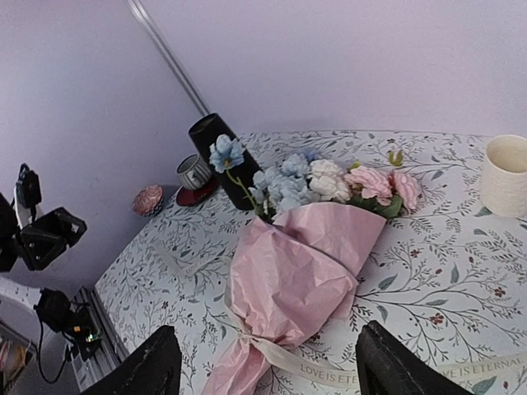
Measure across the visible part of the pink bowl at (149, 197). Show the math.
Physical size ≈ 11.4 cm
Opposite edges: (136, 213), (160, 186)
Apparent size = √((160 - 136)² + (213 - 186)²) = 36 px
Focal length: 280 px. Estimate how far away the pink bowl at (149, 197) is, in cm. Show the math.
Distance from the camera = focal length · physical size / apparent size = 280 · 11.4 / 36 = 88.7 cm
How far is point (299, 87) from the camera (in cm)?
66.2
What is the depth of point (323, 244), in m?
0.34
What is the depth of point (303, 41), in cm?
55.0
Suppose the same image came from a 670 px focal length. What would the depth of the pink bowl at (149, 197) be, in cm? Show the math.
Distance from the camera = focal length · physical size / apparent size = 670 · 11.4 / 36 = 212.2 cm
